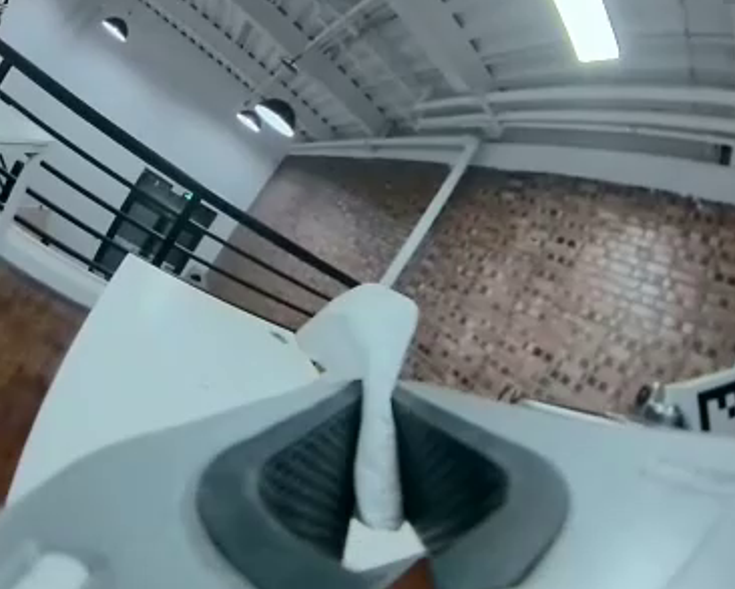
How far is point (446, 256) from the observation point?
2.207m

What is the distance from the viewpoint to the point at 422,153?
9.394ft

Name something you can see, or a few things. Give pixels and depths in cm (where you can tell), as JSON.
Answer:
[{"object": "tissue", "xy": [378, 397]}, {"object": "table", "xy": [155, 376], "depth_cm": 43.4}]

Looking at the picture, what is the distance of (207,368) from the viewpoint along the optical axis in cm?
56.3

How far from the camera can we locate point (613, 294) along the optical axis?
4.411ft

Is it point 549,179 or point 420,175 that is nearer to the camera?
point 549,179

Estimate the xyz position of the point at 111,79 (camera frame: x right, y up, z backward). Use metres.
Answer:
(-4.473, 3.494, -3.342)

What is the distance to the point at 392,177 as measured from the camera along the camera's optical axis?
3083 mm

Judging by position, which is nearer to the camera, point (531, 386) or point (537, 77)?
point (531, 386)

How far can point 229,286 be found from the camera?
471.1 centimetres

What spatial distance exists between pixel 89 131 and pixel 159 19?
2401 mm

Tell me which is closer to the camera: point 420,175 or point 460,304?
point 460,304

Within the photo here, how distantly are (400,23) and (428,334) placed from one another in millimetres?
2457

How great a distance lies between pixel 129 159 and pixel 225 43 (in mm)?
2726

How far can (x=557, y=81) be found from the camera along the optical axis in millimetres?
1635

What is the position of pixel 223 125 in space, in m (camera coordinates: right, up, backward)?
(-2.736, 3.106, -4.745)

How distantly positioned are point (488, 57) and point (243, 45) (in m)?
3.937

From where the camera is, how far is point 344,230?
10.736 feet
